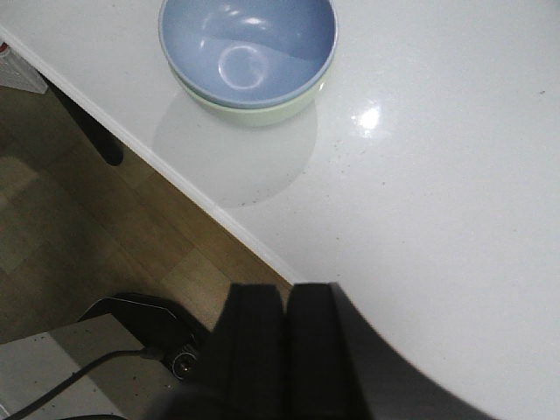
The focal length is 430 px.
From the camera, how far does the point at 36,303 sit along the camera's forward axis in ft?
3.64

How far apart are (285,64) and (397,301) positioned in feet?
0.71

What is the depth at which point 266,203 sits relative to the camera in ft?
1.16

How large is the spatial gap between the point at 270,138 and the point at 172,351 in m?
0.74

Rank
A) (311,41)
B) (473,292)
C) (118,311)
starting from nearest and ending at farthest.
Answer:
(473,292) < (311,41) < (118,311)

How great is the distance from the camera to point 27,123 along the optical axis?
1306 mm

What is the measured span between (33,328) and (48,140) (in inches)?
21.20

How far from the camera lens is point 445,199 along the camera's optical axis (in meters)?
0.35

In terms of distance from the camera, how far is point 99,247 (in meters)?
1.16

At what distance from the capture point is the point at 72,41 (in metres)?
0.42

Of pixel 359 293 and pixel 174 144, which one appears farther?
pixel 174 144

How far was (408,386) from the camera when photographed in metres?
0.07

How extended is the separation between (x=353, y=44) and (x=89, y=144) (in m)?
1.06

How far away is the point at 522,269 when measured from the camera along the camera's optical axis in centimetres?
32.7

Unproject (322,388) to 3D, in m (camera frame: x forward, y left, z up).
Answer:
(0.075, -0.008, -0.032)

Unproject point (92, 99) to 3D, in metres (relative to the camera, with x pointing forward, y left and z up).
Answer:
(0.395, 0.168, 0.092)

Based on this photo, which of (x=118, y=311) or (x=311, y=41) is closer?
(x=311, y=41)

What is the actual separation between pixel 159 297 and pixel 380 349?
1.09 metres

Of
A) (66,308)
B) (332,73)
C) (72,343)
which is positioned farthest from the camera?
(66,308)

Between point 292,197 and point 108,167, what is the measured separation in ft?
3.36

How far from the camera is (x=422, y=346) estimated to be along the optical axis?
0.31 meters

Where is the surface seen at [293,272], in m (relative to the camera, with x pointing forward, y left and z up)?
(0.332, -0.013, -0.056)
